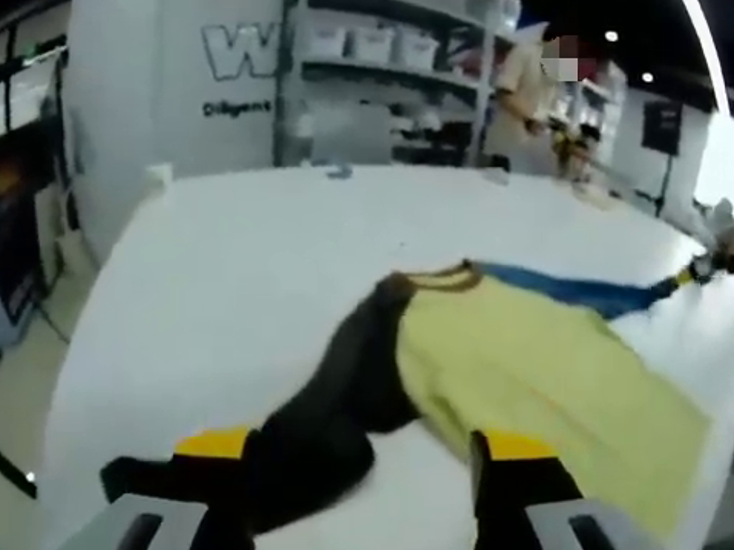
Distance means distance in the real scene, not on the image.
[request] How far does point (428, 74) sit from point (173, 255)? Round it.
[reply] 7 feet
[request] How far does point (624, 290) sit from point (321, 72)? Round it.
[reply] 9 feet
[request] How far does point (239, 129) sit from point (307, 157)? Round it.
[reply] 3 feet
